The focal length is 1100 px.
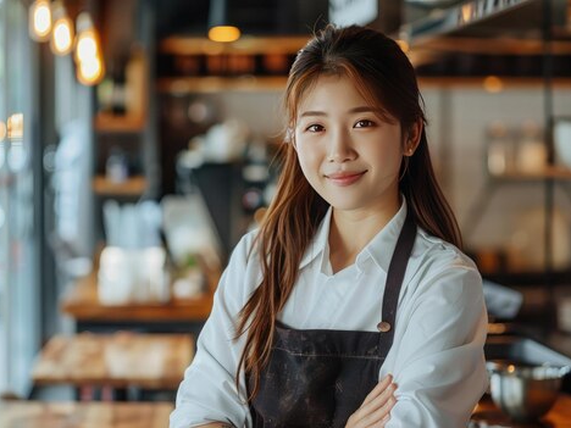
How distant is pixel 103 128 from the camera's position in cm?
917

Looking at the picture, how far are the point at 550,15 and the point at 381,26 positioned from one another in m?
0.93

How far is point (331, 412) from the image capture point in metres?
2.18

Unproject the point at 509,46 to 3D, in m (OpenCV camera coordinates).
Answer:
(1.86, -1.39, 9.12)

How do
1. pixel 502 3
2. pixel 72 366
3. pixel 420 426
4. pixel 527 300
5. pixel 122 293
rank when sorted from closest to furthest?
pixel 420 426 → pixel 502 3 → pixel 72 366 → pixel 122 293 → pixel 527 300

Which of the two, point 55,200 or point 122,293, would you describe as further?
point 55,200

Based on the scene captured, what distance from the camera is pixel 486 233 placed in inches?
382

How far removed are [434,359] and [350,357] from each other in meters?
0.22

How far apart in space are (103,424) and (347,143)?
156 centimetres

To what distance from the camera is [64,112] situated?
371 inches

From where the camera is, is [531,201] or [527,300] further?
[531,201]

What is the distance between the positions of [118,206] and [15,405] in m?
6.09

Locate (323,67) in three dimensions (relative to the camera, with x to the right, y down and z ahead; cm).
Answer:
(7, -28, 211)

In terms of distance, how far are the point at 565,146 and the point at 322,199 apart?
3.17 m

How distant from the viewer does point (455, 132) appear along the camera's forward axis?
9.71 metres

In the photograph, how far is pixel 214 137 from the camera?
8.94 metres

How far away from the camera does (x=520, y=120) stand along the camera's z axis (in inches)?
382

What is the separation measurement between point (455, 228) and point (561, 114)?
24.8 ft

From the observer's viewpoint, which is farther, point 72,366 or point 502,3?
point 72,366

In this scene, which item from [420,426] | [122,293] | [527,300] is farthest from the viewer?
[527,300]

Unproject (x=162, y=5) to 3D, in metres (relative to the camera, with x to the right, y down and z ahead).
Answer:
(-1.03, -1.75, 9.28)

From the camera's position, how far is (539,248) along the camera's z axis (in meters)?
9.42

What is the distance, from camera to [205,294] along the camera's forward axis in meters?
6.11
